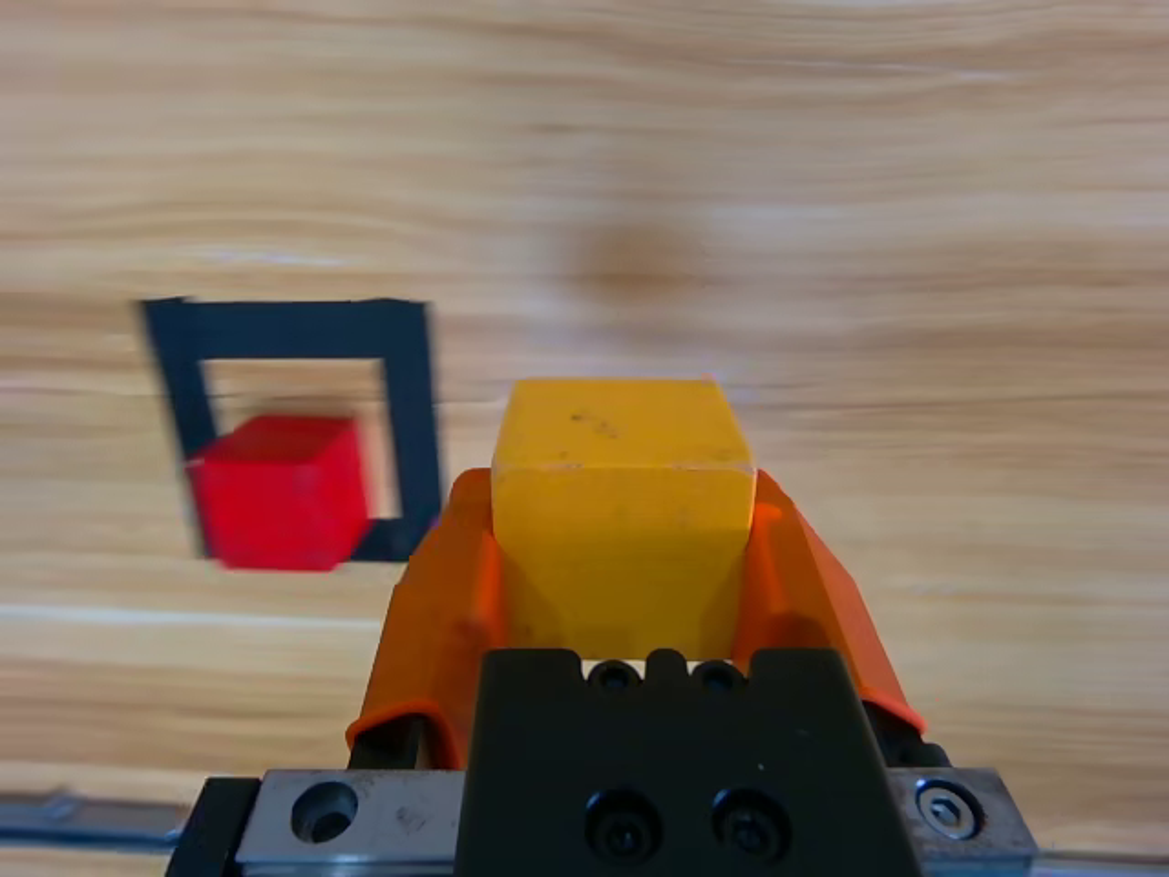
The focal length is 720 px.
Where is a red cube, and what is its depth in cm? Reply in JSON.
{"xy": [273, 490], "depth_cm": 22.1}
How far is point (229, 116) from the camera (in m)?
0.216
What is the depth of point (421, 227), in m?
0.225
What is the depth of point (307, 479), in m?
0.218
